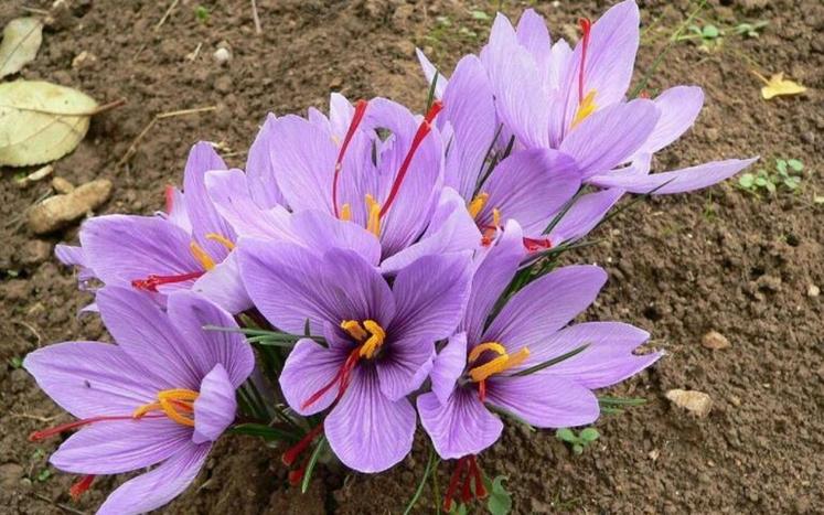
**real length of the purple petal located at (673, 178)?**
Around 1.4 in, longest side.

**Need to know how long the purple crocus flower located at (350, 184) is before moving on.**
It's 2.0 in long.

